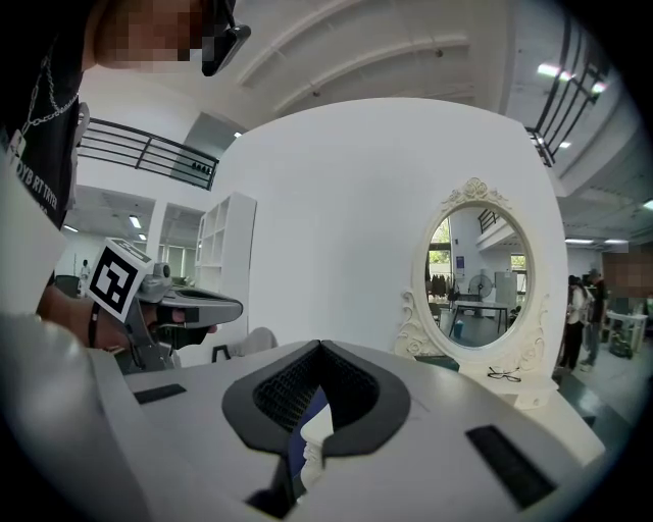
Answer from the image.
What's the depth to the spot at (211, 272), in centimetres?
I'd say 134.1 cm.
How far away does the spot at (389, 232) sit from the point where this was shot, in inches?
The depth is 25.9 in.
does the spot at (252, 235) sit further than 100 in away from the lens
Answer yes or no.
no
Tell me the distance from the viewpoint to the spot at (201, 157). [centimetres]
About 257.4 cm from the camera.
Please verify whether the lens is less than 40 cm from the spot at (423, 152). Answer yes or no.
no
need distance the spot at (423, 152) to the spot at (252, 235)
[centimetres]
About 136.6 cm.
